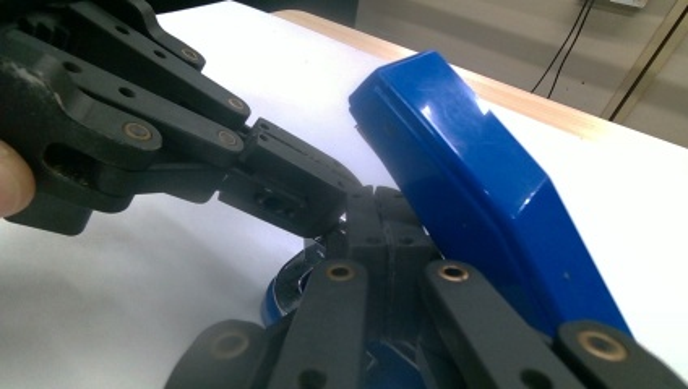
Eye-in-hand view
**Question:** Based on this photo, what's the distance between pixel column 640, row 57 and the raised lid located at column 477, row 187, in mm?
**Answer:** About 1340 millimeters

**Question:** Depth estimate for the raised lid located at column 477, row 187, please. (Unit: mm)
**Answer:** About 63 millimeters

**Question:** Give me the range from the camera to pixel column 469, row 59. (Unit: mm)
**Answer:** About 1286 millimeters

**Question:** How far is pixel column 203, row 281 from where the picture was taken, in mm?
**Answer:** About 138 millimeters

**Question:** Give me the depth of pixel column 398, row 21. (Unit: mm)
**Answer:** About 1371 millimeters

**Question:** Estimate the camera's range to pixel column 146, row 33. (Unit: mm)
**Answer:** About 102 millimeters

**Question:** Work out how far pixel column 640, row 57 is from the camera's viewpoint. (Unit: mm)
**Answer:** About 1025 millimeters

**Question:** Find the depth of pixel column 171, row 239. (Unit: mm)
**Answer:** About 152 millimeters

